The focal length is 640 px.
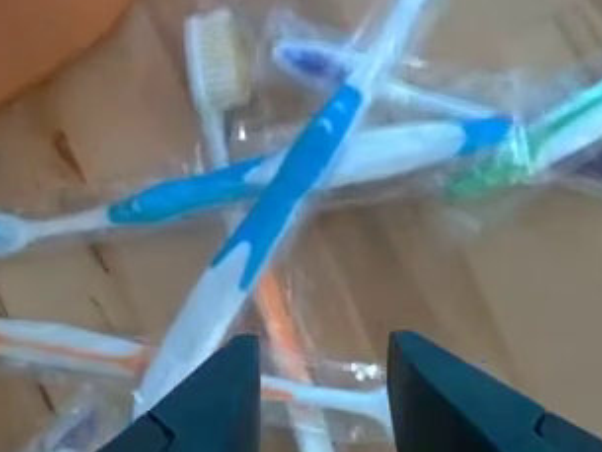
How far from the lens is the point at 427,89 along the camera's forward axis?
0.19m

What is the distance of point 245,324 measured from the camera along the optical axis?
0.20m

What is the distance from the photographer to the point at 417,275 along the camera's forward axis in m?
0.19

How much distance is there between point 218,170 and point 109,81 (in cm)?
5.4

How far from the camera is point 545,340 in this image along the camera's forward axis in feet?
0.60

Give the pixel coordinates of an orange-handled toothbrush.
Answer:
[123,348]

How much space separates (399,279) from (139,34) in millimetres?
115

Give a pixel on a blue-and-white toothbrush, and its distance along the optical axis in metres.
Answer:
[291, 186], 0.170 metres

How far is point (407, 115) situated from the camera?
187 mm

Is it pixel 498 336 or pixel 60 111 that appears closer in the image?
pixel 498 336

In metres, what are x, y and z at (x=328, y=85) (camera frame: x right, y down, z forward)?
(0.008, -0.040, 0.183)

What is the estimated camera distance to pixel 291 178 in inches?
6.69

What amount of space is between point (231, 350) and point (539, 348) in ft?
0.39

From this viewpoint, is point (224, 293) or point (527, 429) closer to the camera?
point (527, 429)

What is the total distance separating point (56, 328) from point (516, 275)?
14.7 centimetres

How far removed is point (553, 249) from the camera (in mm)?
183

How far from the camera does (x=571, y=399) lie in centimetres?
18.0

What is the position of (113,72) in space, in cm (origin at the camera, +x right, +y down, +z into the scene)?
(-6.2, -5.1, 21.0)

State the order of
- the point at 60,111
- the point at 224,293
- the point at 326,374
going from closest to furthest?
the point at 224,293 → the point at 326,374 → the point at 60,111
